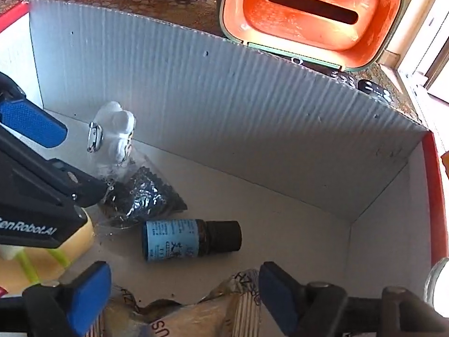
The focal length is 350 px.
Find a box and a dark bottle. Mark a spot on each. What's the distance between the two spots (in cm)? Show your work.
Box: at (328, 180), depth ≈ 23.3 cm
Dark bottle: at (166, 240), depth ≈ 20.6 cm
Difference across the image ≈ 11.7 cm
Depth difference = 23.3 - 20.6 = 2.7 cm
Straight-line distance = √(difference across the image² + depth difference²) = √(11.7² + 2.7²) = 12.0 cm
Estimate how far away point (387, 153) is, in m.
0.196
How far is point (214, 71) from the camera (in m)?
0.204
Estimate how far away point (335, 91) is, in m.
0.183
